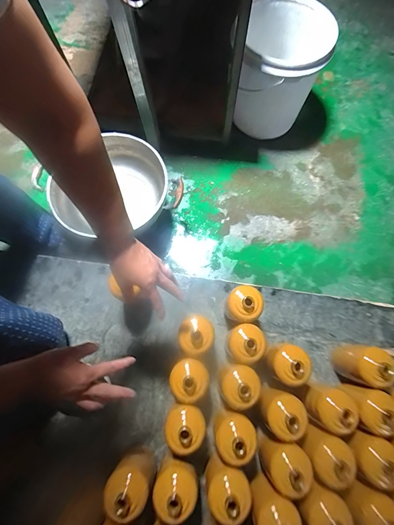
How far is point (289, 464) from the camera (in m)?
0.589
